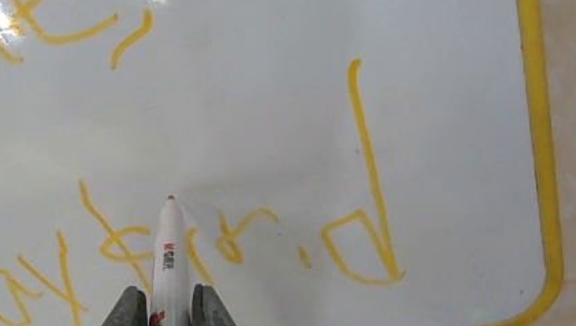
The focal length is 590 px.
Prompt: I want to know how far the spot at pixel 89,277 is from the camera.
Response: 23.3 centimetres.

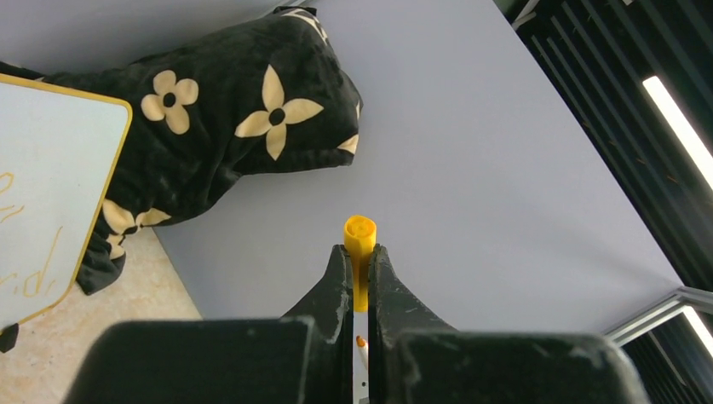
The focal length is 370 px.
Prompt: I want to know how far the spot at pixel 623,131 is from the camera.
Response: 247.9 centimetres.

